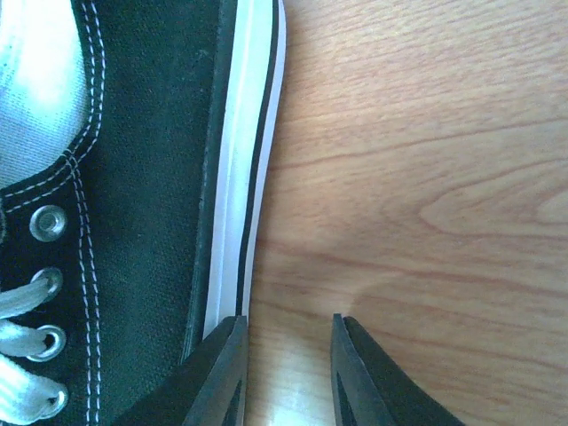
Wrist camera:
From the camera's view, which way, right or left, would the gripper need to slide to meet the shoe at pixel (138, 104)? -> left
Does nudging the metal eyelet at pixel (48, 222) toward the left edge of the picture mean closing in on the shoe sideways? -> no
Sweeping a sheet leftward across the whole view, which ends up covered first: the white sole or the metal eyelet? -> the white sole
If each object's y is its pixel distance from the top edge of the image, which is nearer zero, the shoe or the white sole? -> the white sole
